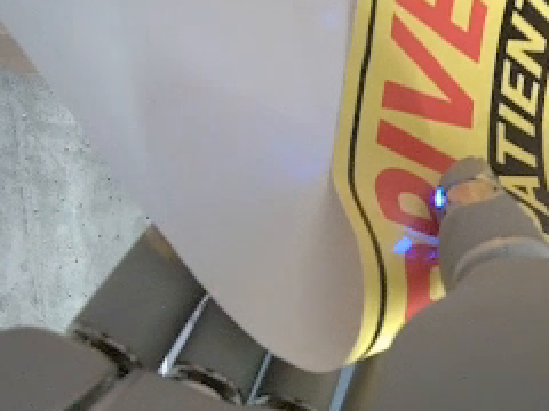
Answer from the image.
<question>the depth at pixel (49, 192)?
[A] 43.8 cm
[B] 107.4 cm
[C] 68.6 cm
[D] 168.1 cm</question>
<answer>C</answer>
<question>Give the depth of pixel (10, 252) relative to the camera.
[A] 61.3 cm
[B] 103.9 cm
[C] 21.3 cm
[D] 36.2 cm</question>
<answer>A</answer>
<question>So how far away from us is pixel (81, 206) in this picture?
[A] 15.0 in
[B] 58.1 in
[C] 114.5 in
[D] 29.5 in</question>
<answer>D</answer>
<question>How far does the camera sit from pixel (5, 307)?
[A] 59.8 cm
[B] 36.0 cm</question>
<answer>A</answer>
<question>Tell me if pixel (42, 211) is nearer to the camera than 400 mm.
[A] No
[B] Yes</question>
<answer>A</answer>
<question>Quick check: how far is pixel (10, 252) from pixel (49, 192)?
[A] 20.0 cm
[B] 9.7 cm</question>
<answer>B</answer>
